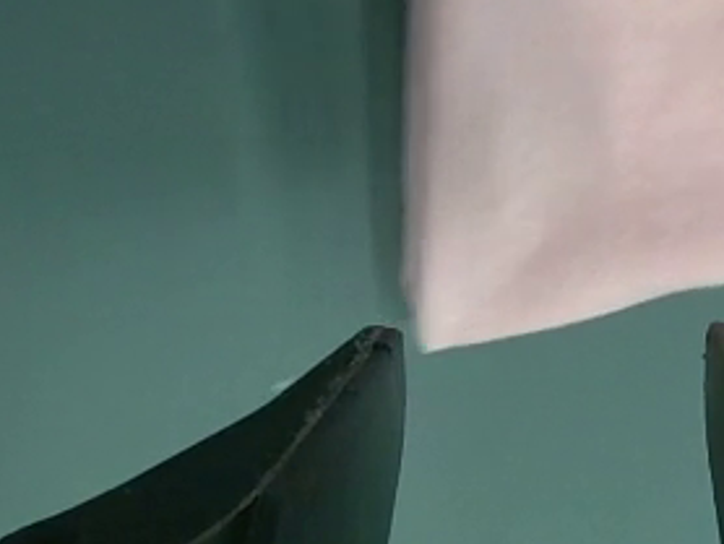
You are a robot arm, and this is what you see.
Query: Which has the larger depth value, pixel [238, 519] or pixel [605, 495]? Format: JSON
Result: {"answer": "pixel [605, 495]"}
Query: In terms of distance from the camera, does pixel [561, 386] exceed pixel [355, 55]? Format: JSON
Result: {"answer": true}
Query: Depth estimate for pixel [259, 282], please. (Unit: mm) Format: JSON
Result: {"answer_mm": 187}
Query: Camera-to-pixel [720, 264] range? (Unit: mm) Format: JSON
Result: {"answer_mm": 196}
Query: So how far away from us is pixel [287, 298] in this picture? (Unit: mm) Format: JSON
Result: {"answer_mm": 191}
